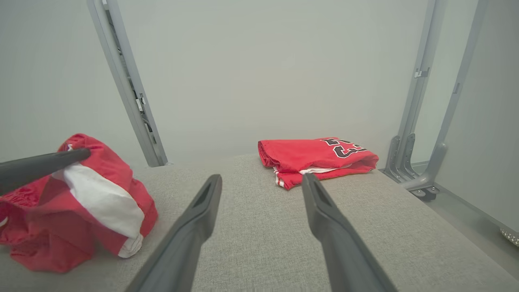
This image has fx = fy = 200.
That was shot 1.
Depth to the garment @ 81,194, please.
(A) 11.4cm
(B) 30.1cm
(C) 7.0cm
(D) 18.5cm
D
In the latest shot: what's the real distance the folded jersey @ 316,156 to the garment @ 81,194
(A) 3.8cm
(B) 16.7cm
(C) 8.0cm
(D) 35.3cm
D
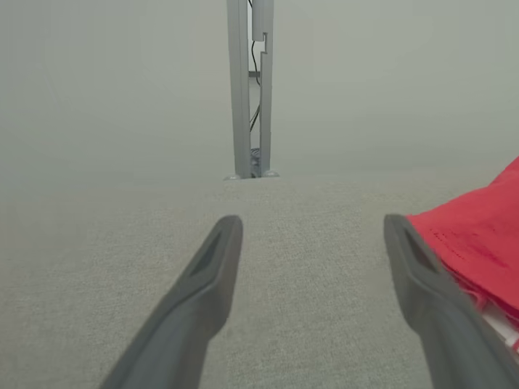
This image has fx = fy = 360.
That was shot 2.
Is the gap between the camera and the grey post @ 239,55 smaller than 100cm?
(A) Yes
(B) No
A
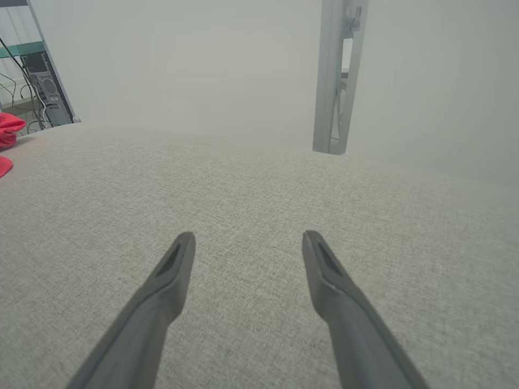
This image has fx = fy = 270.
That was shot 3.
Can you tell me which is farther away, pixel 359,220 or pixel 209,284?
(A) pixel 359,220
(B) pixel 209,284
A
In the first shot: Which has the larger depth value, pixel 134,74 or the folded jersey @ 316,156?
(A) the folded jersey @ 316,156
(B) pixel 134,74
B
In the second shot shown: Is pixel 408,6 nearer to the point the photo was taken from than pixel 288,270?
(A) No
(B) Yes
A
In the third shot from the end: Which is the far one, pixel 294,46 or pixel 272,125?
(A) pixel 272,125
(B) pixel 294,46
A
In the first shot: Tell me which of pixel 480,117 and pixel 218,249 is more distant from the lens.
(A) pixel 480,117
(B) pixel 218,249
A
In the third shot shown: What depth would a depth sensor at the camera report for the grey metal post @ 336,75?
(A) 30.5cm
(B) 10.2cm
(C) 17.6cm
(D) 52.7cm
D
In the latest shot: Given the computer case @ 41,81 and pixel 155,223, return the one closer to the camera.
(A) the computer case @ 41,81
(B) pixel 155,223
B
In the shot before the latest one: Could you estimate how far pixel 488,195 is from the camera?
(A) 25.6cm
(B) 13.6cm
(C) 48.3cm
A
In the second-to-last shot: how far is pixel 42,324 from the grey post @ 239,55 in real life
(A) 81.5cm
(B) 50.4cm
B
